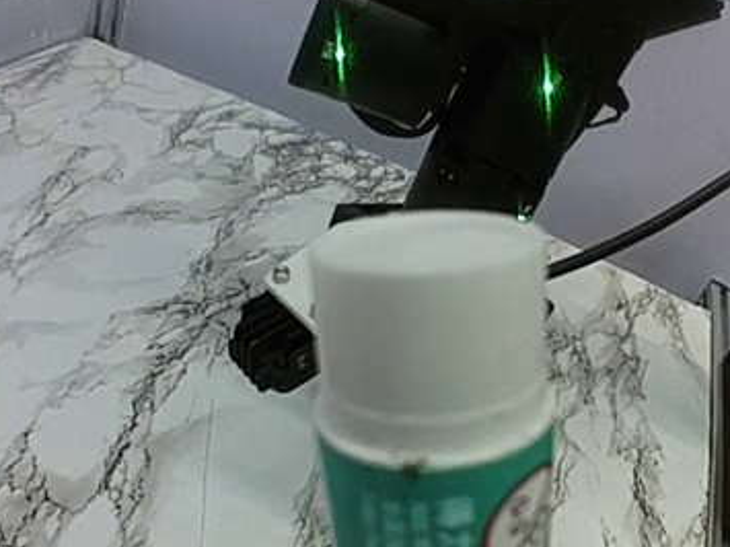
Is the surface at (278, 198) set back farther from the camera than the surface at (552, 99)? True or false?
True.
Camera distance of the surface at (354, 358)?
4.5 centimetres.
How much more distant than the surface at (79, 416) is the surface at (399, 159)?
30.7 centimetres.
